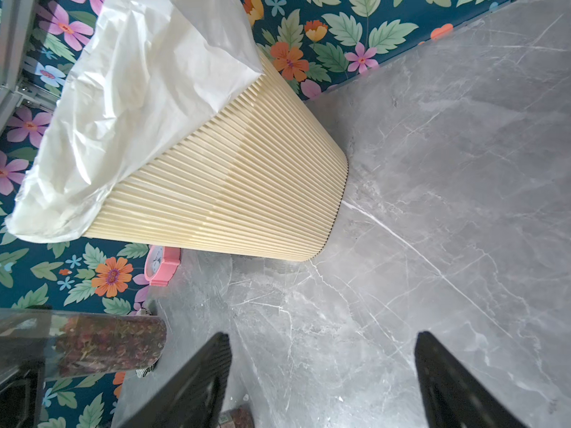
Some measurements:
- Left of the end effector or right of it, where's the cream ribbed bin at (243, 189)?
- Hmm, left.
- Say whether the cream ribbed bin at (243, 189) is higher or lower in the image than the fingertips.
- The cream ribbed bin at (243, 189) is higher in the image.
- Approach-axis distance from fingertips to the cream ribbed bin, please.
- The cream ribbed bin: 15.9 cm.
